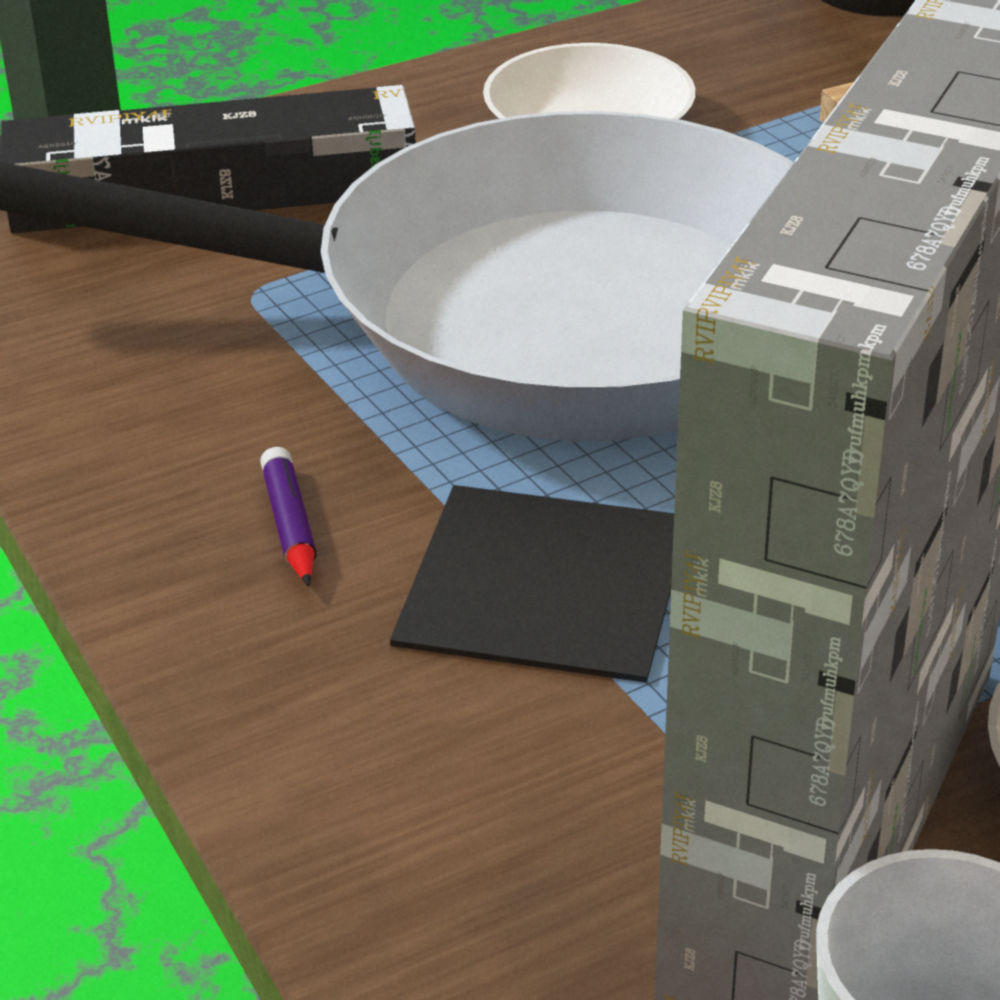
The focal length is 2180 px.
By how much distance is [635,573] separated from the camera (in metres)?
0.86

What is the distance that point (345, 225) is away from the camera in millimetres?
1008

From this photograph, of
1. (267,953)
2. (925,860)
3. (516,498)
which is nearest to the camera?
(925,860)

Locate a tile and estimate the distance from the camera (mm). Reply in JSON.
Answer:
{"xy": [542, 584], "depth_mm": 857}

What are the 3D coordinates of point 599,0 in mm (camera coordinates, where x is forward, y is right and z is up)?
(3260, 149, 748)

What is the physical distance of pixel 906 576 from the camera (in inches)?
23.60

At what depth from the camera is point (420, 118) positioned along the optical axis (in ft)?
3.85

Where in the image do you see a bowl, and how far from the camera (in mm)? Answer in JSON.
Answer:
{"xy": [589, 82], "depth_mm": 1184}

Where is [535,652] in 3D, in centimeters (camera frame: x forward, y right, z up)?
(82.6, 1.3, -5.8)

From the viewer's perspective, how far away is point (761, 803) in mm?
612

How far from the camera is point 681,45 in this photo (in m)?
1.24

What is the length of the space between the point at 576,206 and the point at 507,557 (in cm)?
27.4

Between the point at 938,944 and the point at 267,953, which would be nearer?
the point at 938,944

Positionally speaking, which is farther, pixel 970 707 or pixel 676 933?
pixel 970 707

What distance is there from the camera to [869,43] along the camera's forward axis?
4.050 ft

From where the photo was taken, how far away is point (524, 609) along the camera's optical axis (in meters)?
0.85

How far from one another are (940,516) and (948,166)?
0.343 ft

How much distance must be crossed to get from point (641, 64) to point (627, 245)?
0.544 feet

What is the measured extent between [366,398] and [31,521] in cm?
15.9
